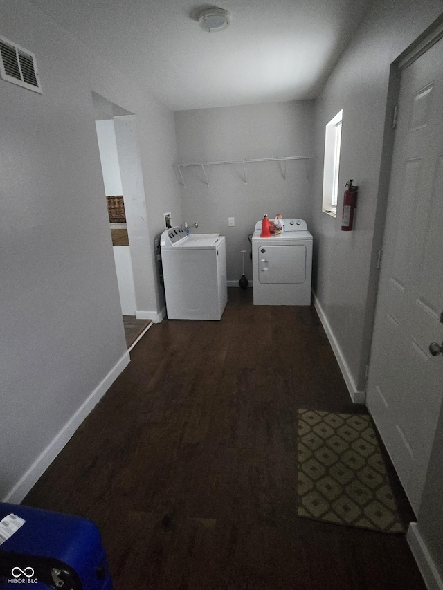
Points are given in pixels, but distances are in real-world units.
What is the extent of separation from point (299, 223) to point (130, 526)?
12.0ft

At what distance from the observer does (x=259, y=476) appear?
1635 mm

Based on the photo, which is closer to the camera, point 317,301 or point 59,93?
point 59,93

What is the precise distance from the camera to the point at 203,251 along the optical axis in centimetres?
333

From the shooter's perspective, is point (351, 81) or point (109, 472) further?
point (351, 81)

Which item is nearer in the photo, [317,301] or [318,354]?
[318,354]

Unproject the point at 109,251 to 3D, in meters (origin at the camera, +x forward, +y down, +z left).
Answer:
(2.46, -0.33, 0.85)

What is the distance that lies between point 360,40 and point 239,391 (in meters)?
2.43

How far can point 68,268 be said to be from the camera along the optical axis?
195cm

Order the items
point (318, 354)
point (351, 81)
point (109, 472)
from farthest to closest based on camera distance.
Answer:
point (318, 354), point (351, 81), point (109, 472)

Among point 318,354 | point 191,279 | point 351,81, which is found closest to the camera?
point 351,81

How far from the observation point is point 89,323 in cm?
218

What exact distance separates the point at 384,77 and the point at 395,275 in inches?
39.0

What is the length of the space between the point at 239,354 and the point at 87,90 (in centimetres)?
227

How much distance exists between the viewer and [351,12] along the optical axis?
1.89 m

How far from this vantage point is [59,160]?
6.11ft

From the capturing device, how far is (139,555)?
4.30ft

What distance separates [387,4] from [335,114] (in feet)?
3.98

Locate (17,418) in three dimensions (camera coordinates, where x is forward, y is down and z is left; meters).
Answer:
(1.56, 0.60, 0.99)

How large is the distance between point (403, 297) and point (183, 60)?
2.34 meters

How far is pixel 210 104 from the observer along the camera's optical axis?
3.79m

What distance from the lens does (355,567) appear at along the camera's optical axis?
4.01 ft

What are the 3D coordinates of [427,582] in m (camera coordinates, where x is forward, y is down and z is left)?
(1.14, 1.02, -0.73)
